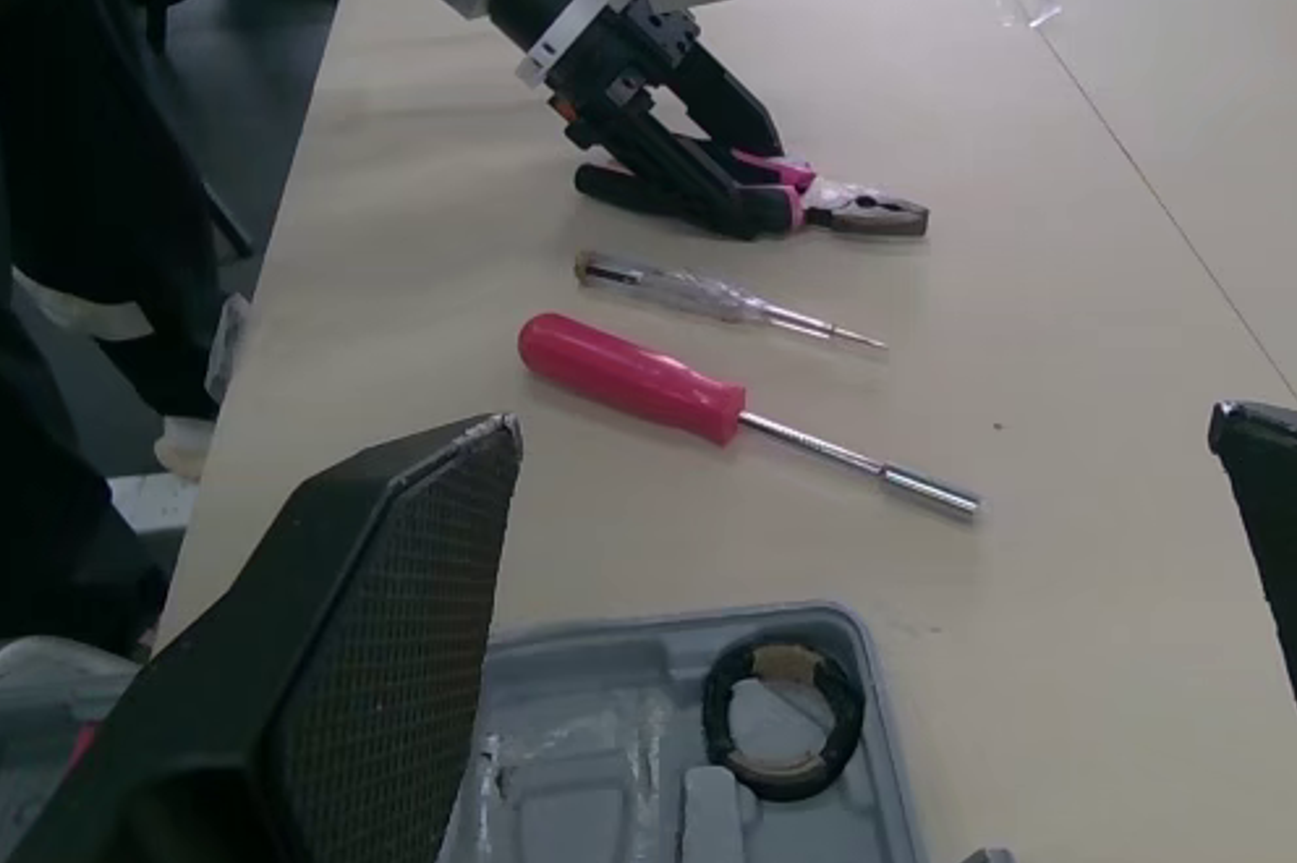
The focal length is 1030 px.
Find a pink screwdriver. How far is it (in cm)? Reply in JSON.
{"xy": [621, 375], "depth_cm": 36.1}
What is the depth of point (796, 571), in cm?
32.8
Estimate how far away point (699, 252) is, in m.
0.436
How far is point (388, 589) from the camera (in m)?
0.070
